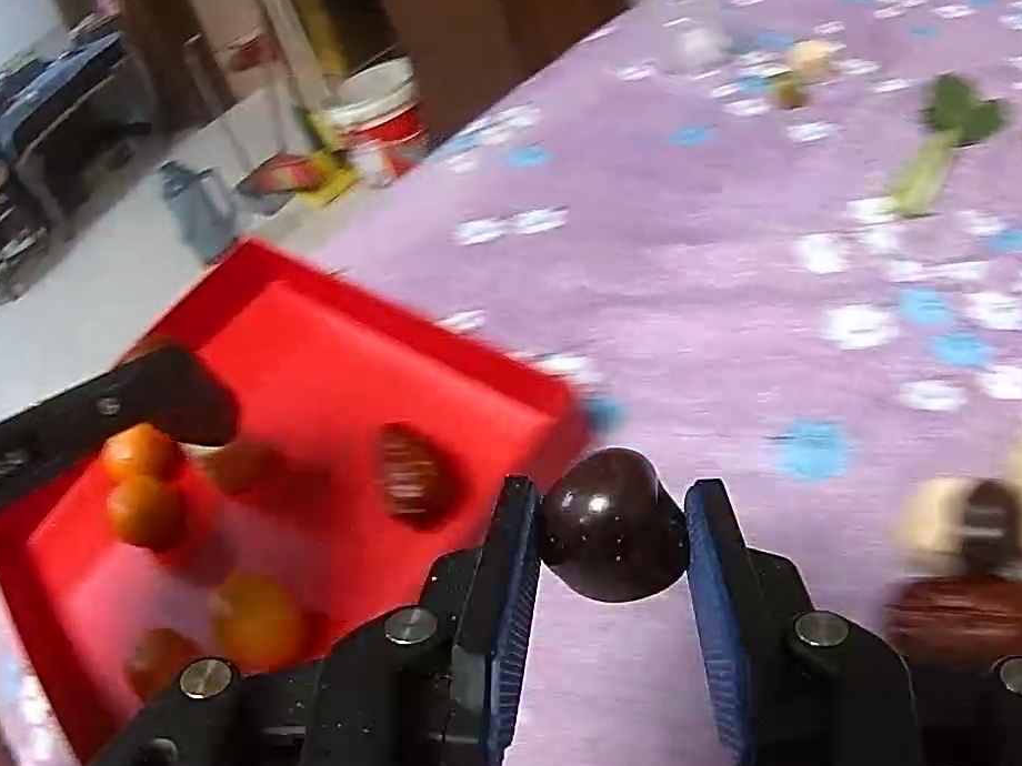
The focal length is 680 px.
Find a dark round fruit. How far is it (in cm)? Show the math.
Position in the image: (612, 527)
Edges: (553, 568), (668, 496)
Apparent size = sqrt((668 - 553)^2 + (568 - 496)^2) = 136 px
Actual size: about 2.4 cm
Depth = focal length * actual size / apparent size = 680 * 2.4 / 136 = 12.0 cm
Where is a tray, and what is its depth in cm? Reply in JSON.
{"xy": [316, 358], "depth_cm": 31.6}
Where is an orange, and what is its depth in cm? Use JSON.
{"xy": [260, 628], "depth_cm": 19.2}
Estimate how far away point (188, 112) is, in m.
3.060
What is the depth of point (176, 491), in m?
0.260
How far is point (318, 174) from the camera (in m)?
2.116
